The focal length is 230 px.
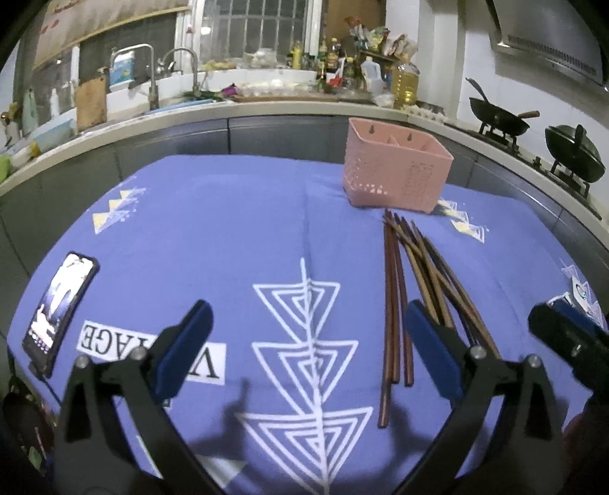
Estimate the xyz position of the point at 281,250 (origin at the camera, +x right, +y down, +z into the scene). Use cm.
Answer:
(-3.0, 1.0, 25.6)

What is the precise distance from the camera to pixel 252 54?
906 millimetres

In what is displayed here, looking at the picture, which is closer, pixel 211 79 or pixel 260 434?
pixel 260 434

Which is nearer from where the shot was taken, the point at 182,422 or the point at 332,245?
the point at 182,422

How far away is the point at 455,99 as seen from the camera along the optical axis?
99.1 cm

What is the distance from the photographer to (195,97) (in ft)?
2.649

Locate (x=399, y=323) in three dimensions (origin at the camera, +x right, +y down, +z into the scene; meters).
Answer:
(0.082, 0.075, 0.193)

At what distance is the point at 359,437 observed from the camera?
0.392 feet

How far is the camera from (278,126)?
69.5 cm

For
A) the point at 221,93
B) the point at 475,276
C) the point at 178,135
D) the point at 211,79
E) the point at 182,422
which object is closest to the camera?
the point at 182,422

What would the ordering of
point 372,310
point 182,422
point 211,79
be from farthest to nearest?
point 211,79 > point 372,310 > point 182,422

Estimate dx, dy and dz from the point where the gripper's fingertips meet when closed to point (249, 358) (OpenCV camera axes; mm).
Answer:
(-45, 56, 30)

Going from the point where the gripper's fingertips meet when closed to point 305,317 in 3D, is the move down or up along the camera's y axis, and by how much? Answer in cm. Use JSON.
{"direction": "down", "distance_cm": 3.1}

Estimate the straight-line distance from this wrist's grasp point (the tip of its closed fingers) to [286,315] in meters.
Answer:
0.073

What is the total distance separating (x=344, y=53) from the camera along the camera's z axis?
101.7cm

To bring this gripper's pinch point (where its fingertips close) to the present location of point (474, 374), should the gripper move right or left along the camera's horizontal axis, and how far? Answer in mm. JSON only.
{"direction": "right", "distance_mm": 56}

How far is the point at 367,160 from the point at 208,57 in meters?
1.256

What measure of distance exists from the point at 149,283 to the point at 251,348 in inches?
5.09

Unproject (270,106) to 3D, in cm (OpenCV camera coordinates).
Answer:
(-11.9, -42.3, 64.6)

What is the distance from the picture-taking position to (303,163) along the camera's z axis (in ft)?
1.595

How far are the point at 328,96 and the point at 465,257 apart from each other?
0.810m

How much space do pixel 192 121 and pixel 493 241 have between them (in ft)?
2.593

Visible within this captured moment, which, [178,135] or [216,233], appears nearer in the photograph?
[216,233]

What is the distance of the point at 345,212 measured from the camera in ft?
1.086

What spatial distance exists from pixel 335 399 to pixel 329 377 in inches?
0.74

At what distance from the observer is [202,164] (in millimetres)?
456

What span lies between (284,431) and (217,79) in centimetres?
128.6
